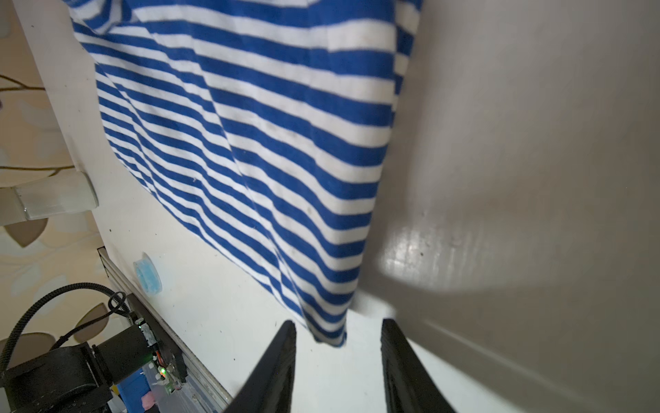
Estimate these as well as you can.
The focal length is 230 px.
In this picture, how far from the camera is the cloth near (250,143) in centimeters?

8.9

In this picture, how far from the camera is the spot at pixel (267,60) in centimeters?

6.9

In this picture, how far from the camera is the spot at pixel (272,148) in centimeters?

8.5

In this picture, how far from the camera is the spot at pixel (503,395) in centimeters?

8.0

